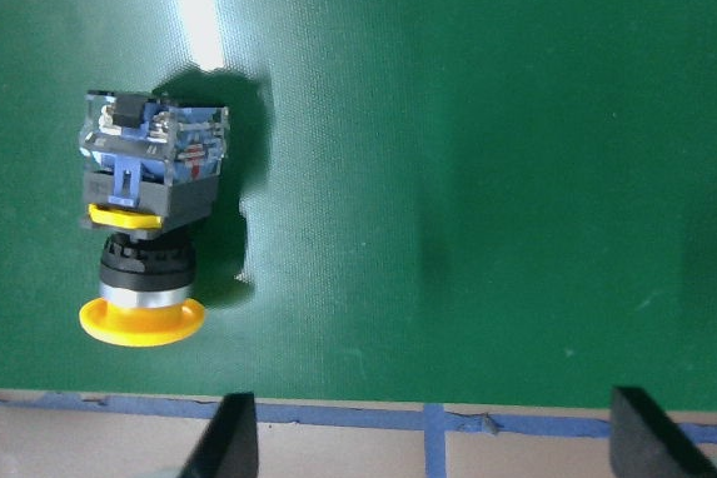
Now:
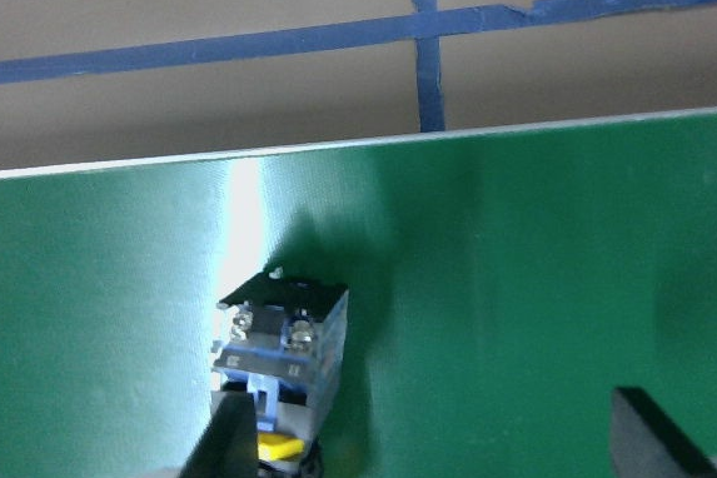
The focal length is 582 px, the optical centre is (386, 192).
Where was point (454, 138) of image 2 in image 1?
out of view
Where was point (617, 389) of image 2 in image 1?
on the gripper
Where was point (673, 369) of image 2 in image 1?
[622, 173]
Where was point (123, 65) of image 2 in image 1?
out of view
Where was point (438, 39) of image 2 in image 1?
out of view
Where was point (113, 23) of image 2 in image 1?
out of view
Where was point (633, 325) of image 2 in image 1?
[586, 130]
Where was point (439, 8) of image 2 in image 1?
out of view
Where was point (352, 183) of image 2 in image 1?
out of view
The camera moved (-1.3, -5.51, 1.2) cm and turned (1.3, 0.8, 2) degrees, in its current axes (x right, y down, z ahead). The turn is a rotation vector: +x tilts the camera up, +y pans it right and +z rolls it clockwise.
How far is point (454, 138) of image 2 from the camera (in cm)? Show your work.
In image 1: out of view, so can't triangulate
Estimated depth ≈ 16.6 cm
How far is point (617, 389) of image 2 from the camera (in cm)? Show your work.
In image 1: it moves with the camera, so can't triangulate
Estimated depth ≈ 14.2 cm
